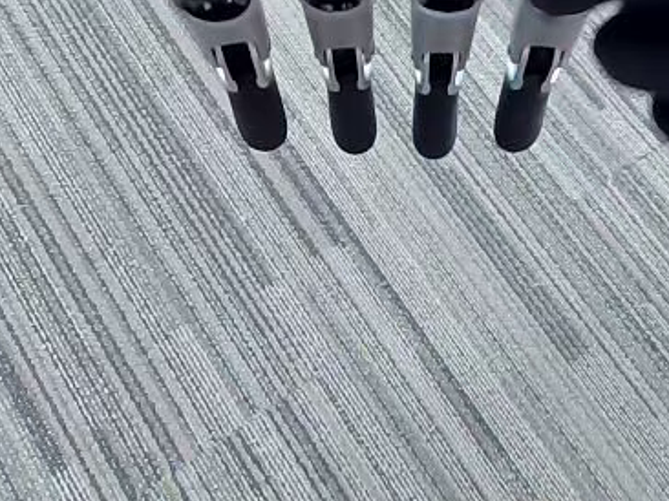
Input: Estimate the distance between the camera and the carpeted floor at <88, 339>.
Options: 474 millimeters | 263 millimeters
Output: 474 millimeters
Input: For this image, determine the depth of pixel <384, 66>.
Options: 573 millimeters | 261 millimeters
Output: 573 millimeters
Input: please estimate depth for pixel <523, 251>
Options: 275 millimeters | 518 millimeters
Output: 518 millimeters
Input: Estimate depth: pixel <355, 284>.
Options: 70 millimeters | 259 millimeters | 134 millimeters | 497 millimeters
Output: 497 millimeters
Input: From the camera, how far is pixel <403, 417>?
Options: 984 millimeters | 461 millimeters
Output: 461 millimeters
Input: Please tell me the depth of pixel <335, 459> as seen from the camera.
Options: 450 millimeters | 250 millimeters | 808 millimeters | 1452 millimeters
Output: 450 millimeters
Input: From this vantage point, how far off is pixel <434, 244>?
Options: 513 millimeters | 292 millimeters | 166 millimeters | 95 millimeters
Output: 513 millimeters
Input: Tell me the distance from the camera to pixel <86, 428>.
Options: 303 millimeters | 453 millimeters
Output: 453 millimeters
